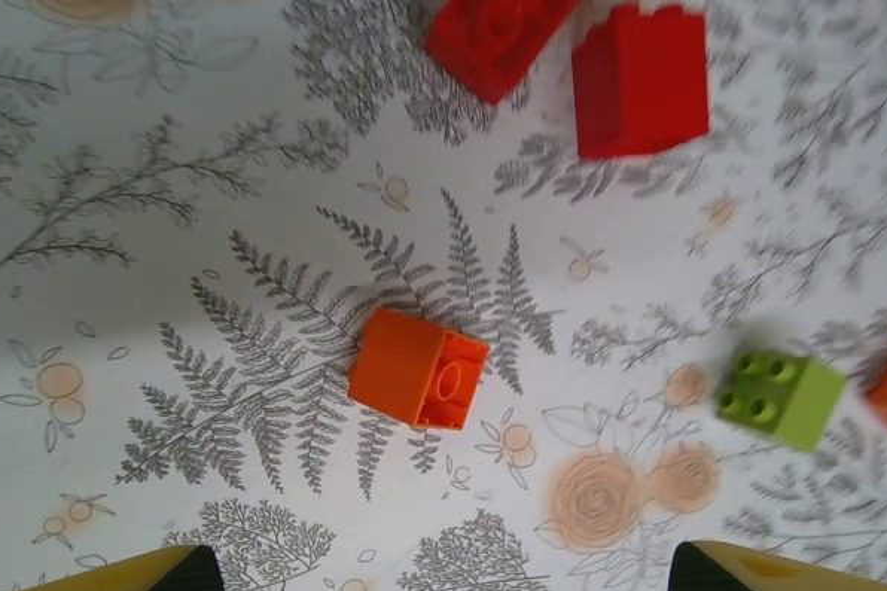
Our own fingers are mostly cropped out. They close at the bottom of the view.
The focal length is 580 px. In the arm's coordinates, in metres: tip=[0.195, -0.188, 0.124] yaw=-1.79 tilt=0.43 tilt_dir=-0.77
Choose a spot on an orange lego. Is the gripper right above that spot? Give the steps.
Orange lego: at (418, 369)
Going straight down, the gripper lands at: (367, 429)
Error right in the image ≈ 0.013 m
Error up in the image ≈ 0.023 m
Image right, in the arm's axes = (cos(yaw), sin(yaw)) = (cos(-1.79), sin(-1.79)) = (-0.217, -0.976)
Image up, in the arm's axes = (-sin(yaw), cos(yaw)) = (0.976, -0.217)
Move = error right × image right + error up × image up = 0.013 × (-0.217, -0.976) + 0.023 × (0.976, -0.217) = (0.020, -0.018) m
New position = tip + move = (0.195, -0.188) + (0.020, -0.018) = (0.215, -0.206) m
Distance to move = √(0.020² + (-0.018)²) = 0.027 m
Lined up (within 0.02 m)? 0.027 ≥ 0.02, so no
